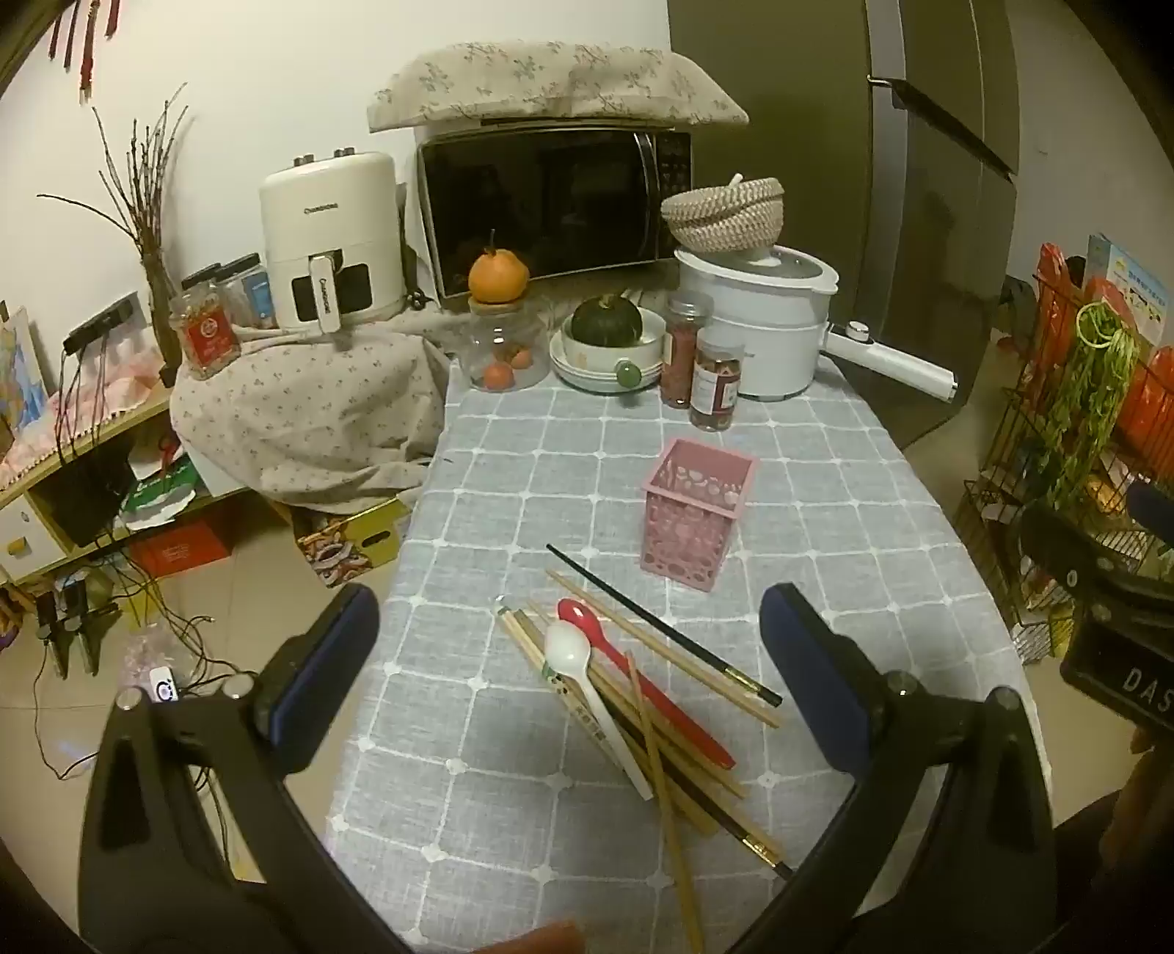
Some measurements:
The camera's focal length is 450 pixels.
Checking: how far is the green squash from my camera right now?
Approximately 574 mm.
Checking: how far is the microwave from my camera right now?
Approximately 593 mm.
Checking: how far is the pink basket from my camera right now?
Approximately 379 mm.
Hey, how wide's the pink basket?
Approximately 68 mm.
